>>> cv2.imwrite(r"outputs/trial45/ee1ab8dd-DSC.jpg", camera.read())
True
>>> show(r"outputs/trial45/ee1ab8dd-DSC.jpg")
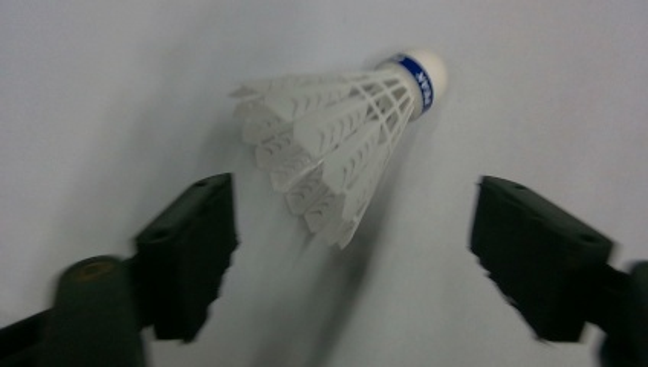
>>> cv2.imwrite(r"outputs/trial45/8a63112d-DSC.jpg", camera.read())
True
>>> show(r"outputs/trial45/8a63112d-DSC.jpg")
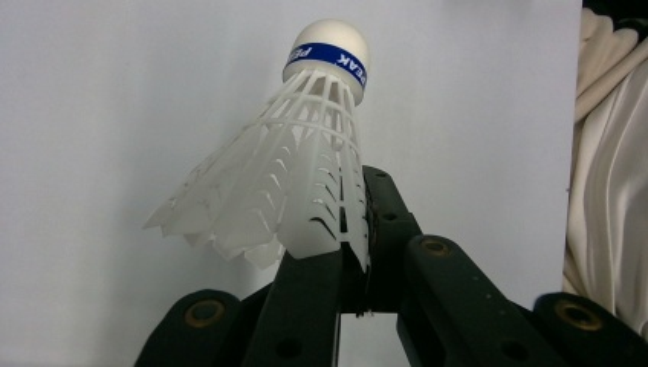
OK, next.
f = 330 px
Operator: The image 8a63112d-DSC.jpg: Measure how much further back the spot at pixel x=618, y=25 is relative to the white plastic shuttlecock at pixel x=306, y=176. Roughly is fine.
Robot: 236 mm
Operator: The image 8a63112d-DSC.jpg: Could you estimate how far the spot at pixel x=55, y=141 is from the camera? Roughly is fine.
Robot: 211 mm
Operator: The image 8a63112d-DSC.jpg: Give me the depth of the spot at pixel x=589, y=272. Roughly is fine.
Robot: 278 mm
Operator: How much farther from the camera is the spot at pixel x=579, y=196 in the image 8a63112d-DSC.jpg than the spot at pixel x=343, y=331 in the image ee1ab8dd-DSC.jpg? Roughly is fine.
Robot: 141 mm
